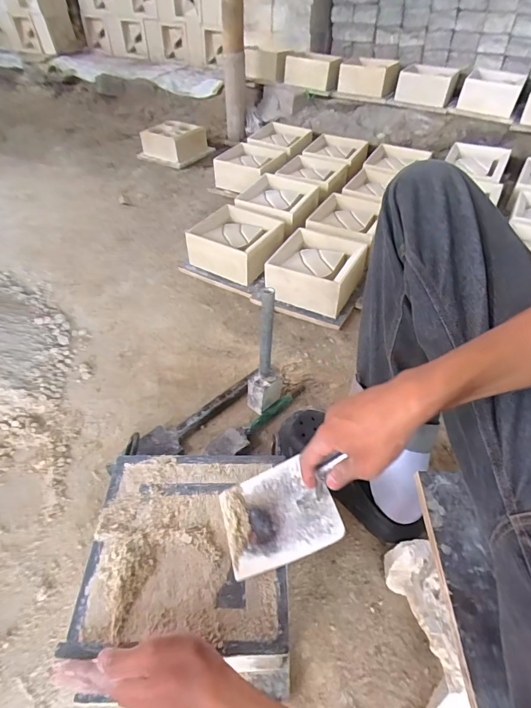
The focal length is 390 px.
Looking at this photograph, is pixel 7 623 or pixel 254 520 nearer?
pixel 254 520

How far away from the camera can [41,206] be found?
1297 mm

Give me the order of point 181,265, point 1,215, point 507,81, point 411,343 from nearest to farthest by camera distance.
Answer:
point 411,343, point 181,265, point 1,215, point 507,81

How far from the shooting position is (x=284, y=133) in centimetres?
165.2

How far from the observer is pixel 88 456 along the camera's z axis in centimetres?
71.5

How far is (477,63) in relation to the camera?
1.652m

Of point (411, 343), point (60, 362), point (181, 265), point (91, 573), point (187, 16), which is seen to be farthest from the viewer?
point (187, 16)

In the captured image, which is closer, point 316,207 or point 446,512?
point 446,512

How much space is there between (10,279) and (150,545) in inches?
35.13

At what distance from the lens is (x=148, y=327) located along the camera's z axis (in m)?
0.963

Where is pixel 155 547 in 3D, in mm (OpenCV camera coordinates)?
(-130, 230, 460)

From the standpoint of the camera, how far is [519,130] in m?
1.515

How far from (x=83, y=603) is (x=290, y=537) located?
9.26 inches

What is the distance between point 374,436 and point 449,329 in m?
0.168

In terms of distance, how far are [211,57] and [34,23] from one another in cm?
90.8

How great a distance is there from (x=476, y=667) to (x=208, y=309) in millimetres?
835

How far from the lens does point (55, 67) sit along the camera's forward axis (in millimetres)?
2001

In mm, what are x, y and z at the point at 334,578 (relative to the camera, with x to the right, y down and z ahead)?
(103, 334, 576)

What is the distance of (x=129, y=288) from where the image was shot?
105.5cm

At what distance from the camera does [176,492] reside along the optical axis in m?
0.513

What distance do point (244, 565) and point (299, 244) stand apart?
83.1 cm

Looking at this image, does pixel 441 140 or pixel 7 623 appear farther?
pixel 441 140

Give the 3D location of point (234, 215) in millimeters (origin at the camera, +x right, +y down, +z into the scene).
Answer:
(-90, -409, 1145)
